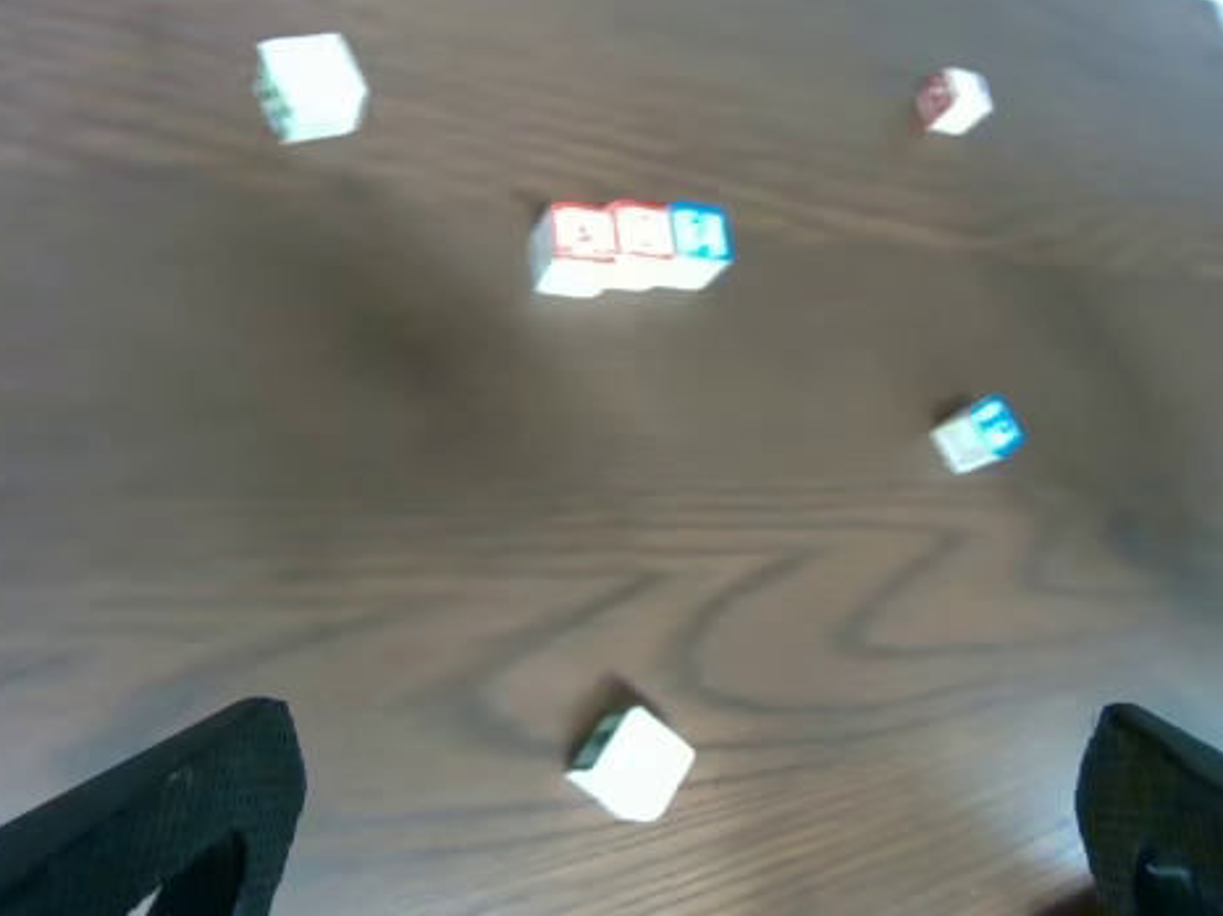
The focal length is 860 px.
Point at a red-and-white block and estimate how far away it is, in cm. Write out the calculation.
Position in the image: (953, 101)
Edge pixels: (917, 101), (990, 101)
Size in pixels = 990 - 917 = 73 px
True size ≈ 4.8 cm
Depth = focal length · true size / size in pixels = 860 · 4.8 / 73 = 56.5 cm
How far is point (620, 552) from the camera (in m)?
0.374
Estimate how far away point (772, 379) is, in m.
0.447
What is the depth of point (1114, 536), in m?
0.538
